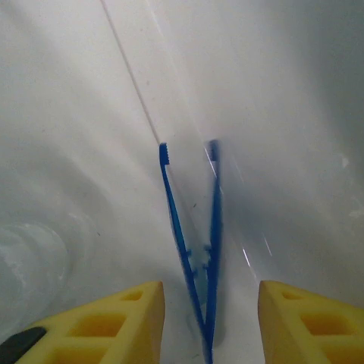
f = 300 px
What two moves in the plane at right angles to the fingers would put the TCP in line with the dark blue tweezers at pixel <211, 302>? Measure in centimetres. Round it. 0 cm right, then 5 cm down
what's the forward distance to the dark blue tweezers at pixel <211, 302> from the fingertips along the tool axis
Measure in centimetres. Round it. 4 cm
